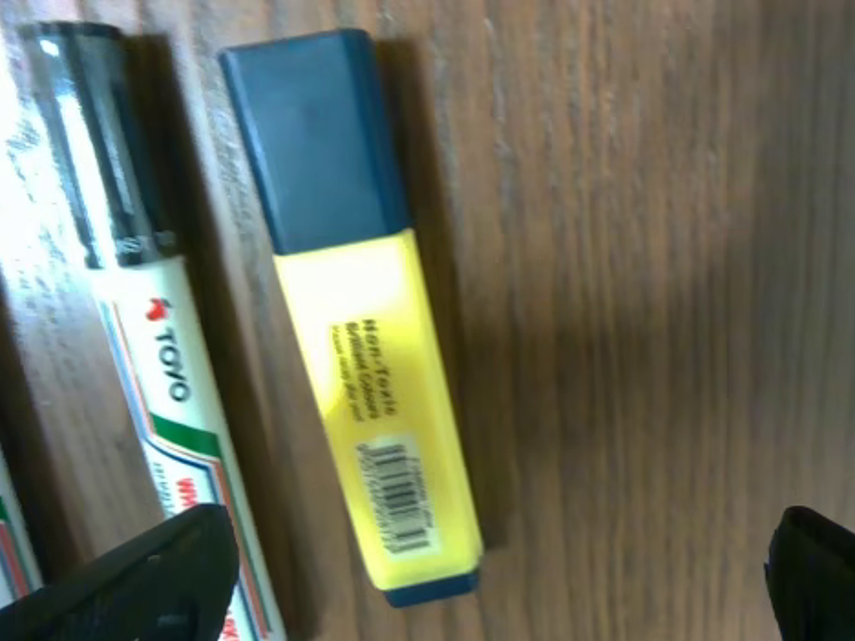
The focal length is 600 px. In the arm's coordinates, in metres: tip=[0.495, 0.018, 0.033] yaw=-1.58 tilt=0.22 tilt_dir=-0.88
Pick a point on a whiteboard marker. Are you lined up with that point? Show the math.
Whiteboard marker: pixel (77, 52)
Where the gripper would land: (469, 447)
Gap right in the picture ≈ -0.061 m
Gap up in the picture ≈ 0.073 m
Picture right, in the arm's axes = (cos(yaw), sin(yaw)) = (cos(-1.58), sin(-1.58)) = (-0.009, -1.000)
Picture up, in the arm's axes = (-sin(yaw), cos(yaw)) = (1.000, -0.009)
Move = gap right * picture right + gap up * picture up = -0.061 * (-0.009, -1.000) + 0.073 * (1.000, -0.009) = (0.074, 0.060) m
Goal = tip + move = (0.495, 0.018) + (0.074, 0.060) = (0.569, 0.078) m
Length of the move = sqrt(0.074^2 + 0.060^2) = 0.095 m
Lined up (within 0.02 m)? 0.095 >= 0.02, so no
